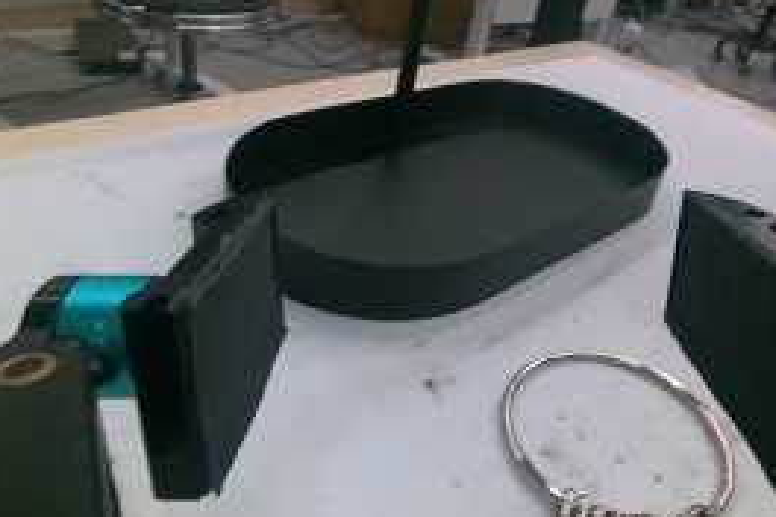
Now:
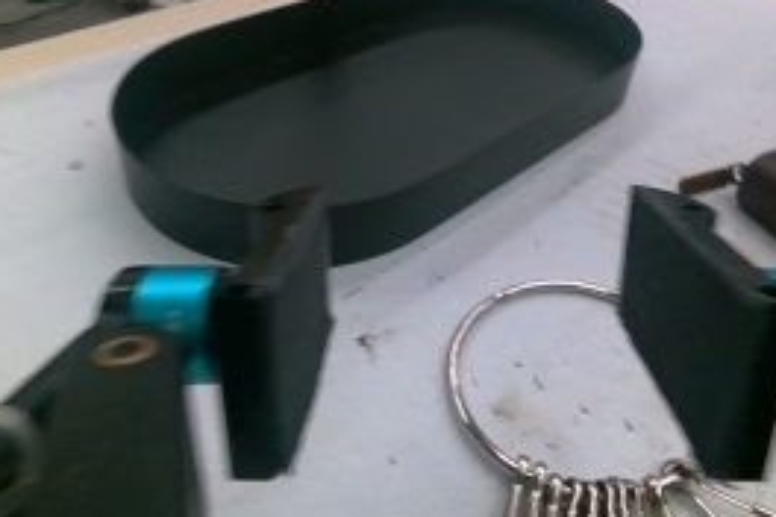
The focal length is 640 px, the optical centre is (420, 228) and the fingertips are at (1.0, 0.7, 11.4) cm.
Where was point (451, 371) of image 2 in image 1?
[505, 416]
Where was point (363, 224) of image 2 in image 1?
[425, 287]
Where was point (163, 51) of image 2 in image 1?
[264, 127]
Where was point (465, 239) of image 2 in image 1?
[515, 310]
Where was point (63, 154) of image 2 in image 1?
[170, 205]
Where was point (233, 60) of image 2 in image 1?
[316, 141]
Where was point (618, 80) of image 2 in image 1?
[647, 191]
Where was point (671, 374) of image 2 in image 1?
[743, 398]
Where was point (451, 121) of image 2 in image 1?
[499, 212]
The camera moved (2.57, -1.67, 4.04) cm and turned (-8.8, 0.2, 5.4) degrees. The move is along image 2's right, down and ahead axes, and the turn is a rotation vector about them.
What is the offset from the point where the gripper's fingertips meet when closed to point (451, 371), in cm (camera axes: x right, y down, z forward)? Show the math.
Match in image 1: (505, 416)
Lens distortion: small
Corrected for the turn = (505, 416) rotated by (8.8, -0.2, -5.4) degrees = (512, 305)
Disparity in y = 305 - 371 = -66 px
Pixels from centre = 305 - 228 = 77 px
Depth = (focal length · move down - pixels from centre · move ahead) / disparity = (640 · (-1.67) - 77 · 4.04) / (-66) = (-1068.8 - 311.08) / (-66) = -1379.88 / (-66) = 20.9 cm
Right of the camera = (x - centre x) · depth / focal length = (451 - 420) · 20.9 / 640 = 1.0 cm
Down from the camera = (y - centre y) · depth / focal length = (371 - 228) · 20.9 / 640 = 4.7 cm
From the fingertips = (right, down, depth) - fingertips = (1.0, 4.7, 20.9) - (1.0, 0.7, 11.4) = (0.0, 4.0, 9.5) cm
Would closing now pinch that exact spot? no
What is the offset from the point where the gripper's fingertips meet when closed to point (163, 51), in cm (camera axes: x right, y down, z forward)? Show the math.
Match in image 1: (264, 127)
Lens distortion: small
Corrected for the turn = (264, 127) rotated by (8.8, -0.2, -5.4) degrees = (242, 39)
Disparity in x = 242 - 163 = 79 px
Pixels from centre = 242 - 420 = -178 px
Depth = (focal length · move right - pixels from centre · move ahead) / disparity = (640 · 2.57 - (-178) · 4.04) / 79 = (1644.8 - (-719.12)) / 79 = 2363.92 / 79 = 29.9 cm
Right of the camera ≈ -12.1 cm
Down from the camera ≈ -8.4 cm
From the fingertips = (right, down, depth) - fingertips = (-12.1, -8.4, 29.9) - (1.0, 0.7, 11.4) = (-13.1, -9.1, 18.5) cm
Would closing now pinch that exact spot? no
